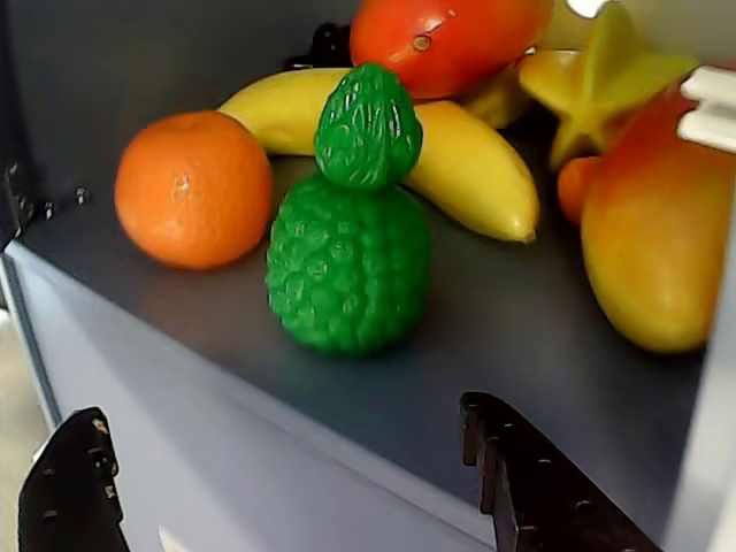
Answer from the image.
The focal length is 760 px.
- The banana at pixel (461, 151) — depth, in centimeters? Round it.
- It's roughly 25cm from the lens.
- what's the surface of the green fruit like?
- bumpy all over
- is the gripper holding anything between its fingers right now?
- no, it's empty
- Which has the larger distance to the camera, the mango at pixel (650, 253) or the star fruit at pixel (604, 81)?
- That's the star fruit.
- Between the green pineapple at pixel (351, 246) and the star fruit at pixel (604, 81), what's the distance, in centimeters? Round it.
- I'd say 12cm.
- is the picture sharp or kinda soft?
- a bit soft and grainy
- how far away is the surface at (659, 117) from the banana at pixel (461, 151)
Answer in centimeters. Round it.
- Approximately 7cm.
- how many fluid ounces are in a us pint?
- 16 fluid ounces
